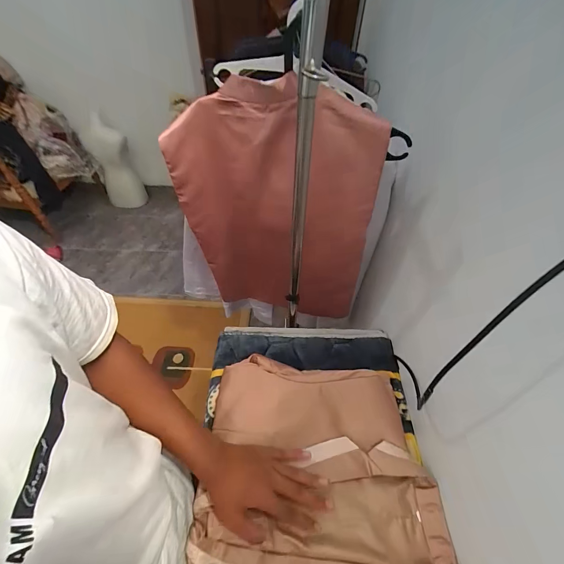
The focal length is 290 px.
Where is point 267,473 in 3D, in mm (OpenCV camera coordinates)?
(-22, 296, 444)

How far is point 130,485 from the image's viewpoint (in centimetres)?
28.5

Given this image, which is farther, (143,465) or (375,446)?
(375,446)

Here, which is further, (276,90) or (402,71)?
(402,71)

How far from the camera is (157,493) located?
1.073 feet

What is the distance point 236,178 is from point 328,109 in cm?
22.3

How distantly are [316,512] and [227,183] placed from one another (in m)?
0.60

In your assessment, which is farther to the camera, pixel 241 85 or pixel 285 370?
pixel 285 370

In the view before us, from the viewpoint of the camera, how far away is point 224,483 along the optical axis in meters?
0.43

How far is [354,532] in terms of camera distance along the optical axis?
43.7 centimetres

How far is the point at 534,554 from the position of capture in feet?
1.15

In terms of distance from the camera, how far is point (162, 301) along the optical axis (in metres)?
1.87

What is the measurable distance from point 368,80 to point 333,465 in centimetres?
99.9

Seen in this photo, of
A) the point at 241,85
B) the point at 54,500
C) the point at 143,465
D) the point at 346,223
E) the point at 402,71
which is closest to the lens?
the point at 54,500

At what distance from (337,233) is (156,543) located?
1.909 feet

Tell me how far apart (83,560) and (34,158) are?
271.5 cm

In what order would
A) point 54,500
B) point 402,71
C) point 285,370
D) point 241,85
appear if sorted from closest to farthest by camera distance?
point 54,500 → point 241,85 → point 285,370 → point 402,71

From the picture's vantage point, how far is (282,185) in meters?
0.59

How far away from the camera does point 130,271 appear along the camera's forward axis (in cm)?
212.7

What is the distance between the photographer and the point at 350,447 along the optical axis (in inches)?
20.03

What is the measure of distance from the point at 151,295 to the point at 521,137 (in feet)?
6.22

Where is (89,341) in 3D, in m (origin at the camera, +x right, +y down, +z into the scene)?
(-0.239, 0.074, 0.357)

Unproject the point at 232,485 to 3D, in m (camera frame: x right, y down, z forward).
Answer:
(-0.074, 0.304, 0.429)
